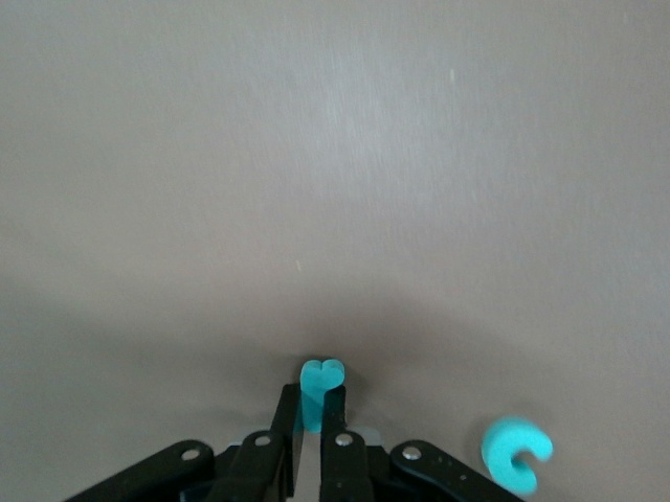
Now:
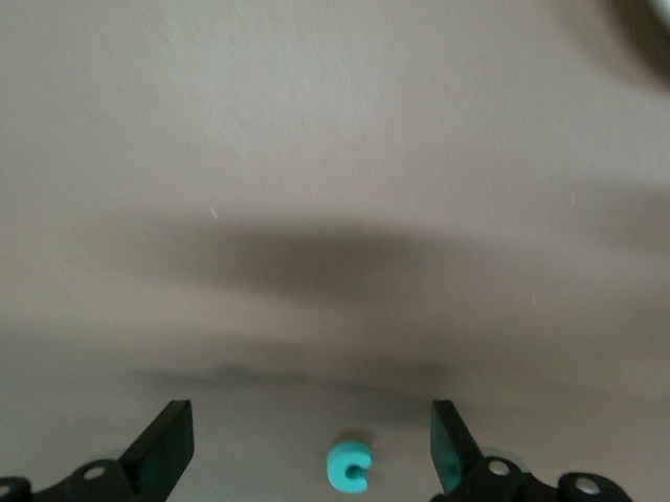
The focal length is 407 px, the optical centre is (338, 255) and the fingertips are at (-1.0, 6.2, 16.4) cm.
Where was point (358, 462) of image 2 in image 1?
[529, 444]
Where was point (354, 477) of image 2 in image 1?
[521, 468]
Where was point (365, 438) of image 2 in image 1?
[528, 412]
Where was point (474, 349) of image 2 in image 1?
out of view
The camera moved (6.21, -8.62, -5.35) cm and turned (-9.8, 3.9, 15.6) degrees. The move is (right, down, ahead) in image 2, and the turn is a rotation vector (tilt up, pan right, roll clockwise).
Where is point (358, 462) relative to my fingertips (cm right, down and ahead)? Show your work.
Match in image 1: (529, 444)
Lens distortion: small
Corrected for the turn = (529, 444) rotated by (9.8, -3.9, -15.6) degrees = (519, 313)
Disparity in x = 519 - 358 = 161 px
Pixels from centre = 519 - 338 = 181 px
Depth = (focal length × move right - pixels from centre × move ahead) / disparity = (407 × 6.21 - 181 × (-5.35)) / 161 = (2527.47 - (-968.35)) / 161 = 3495.82 / 161 = 21.7 cm
Right of the camera ≈ 1.1 cm
Down from the camera ≈ 11.2 cm
Offset = (right, down, depth) - fingertips = (1.1, 11.2, 21.7) - (-1.0, 6.2, 16.4) = (2.1, 5.0, 5.3) cm
Between the fingers? no
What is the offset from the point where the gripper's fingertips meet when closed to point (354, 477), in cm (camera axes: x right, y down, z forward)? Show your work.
Match in image 1: (521, 468)
Lens distortion: small
Corrected for the turn = (521, 468) rotated by (9.8, -3.9, -15.6) degrees = (516, 335)
Disparity in x = 516 - 354 = 162 px
Pixels from centre = 516 - 338 = 178 px
Depth = (focal length × move right - pixels from centre × move ahead) / disparity = (407 × 6.21 - 178 × (-5.35)) / 162 = (2527.47 - (-952.3)) / 162 = 3479.77 / 162 = 21.5 cm
Right of the camera = (x - centre x) × depth / focal length = (354 - 338) × 21.5 / 407 = 0.8 cm
Down from the camera = (y - centre y) × depth / focal length = (477 - 255) × 21.5 / 407 = 11.7 cm
Offset = (right, down, depth) - fingertips = (0.8, 11.7, 21.5) - (-1.0, 6.2, 16.4) = (1.8, 5.5, 5.1) cm
Between the fingers? no
